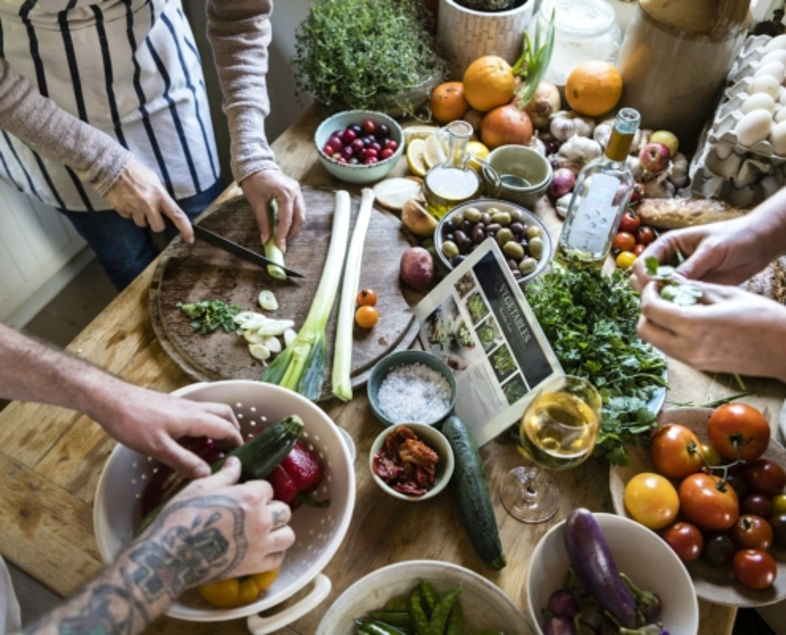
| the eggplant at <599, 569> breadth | 1.8 inches |
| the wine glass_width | 3.3 inches |
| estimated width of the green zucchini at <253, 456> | 1.8 inches |
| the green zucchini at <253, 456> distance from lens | 43.8 inches |
